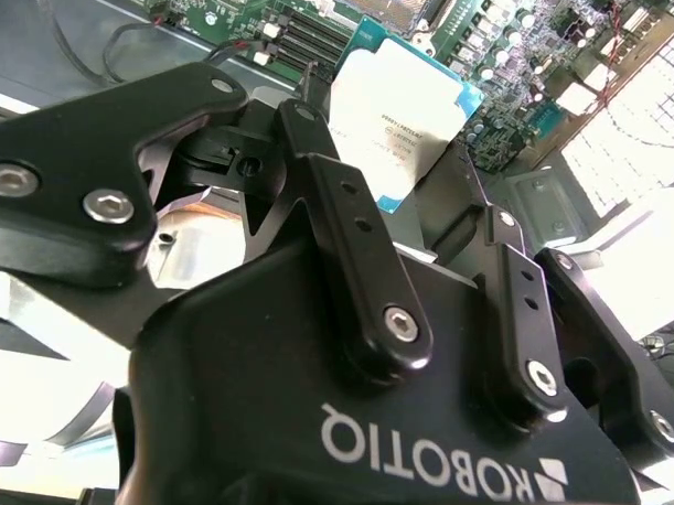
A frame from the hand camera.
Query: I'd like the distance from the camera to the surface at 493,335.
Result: 76 mm
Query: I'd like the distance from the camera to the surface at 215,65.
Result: 300 mm
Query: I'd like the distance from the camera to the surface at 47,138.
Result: 64 mm
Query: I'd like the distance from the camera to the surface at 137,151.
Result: 70 mm
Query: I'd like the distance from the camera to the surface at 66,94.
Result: 216 mm
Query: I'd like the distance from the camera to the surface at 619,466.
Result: 70 mm
